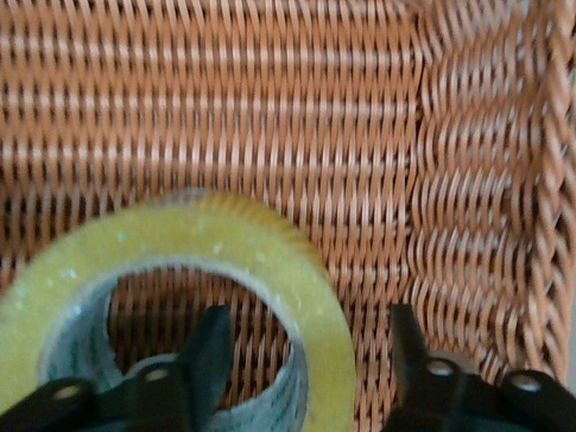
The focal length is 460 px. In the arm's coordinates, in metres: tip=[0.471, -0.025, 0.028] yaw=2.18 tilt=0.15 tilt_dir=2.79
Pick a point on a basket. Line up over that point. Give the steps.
Basket: at (362, 54)
Going straight down, the gripper lands at: (309, 326)
Gap right in the image ≈ 0.025 m
Gap up in the image ≈ 0.102 m
Image right, in the arm's axes = (cos(yaw), sin(yaw)) = (cos(2.18), sin(2.18)) = (-0.572, 0.820)
Image up, in the arm's axes = (-sin(yaw), cos(yaw)) = (-0.820, -0.572)
Move = gap right × image right + gap up × image up = 0.025 × (-0.572, 0.820) + 0.102 × (-0.820, -0.572) = (-0.098, -0.038) m
Target = tip + move = (0.471, -0.025) + (-0.098, -0.038) = (0.373, -0.063) m
Distance to move = √((-0.098)² + (-0.038)²) = 0.105 m
Already lined up (within 0.02 m)? 0.105 ≥ 0.02, so no
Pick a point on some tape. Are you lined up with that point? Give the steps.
Tape: at (48, 332)
Going straight down, the gripper lands at: (309, 326)
Gap right in the image ≈ -0.077 m
Gap up in the image ≈ 0.012 m
Image right, in the arm's axes = (cos(yaw), sin(yaw)) = (cos(2.18), sin(2.18)) = (-0.572, 0.820)
Image up, in the arm's axes = (-sin(yaw), cos(yaw)) = (-0.820, -0.572)
Move = gap right × image right + gap up × image up = -0.077 × (-0.572, 0.820) + 0.012 × (-0.820, -0.572) = (0.034, -0.070) m
Target = tip + move = (0.471, -0.025) + (0.034, -0.070) = (0.505, -0.095) m
Distance to move = √(0.034² + (-0.070)²) = 0.078 m
Lined up (within 0.02 m)? 0.078 ≥ 0.02, so no
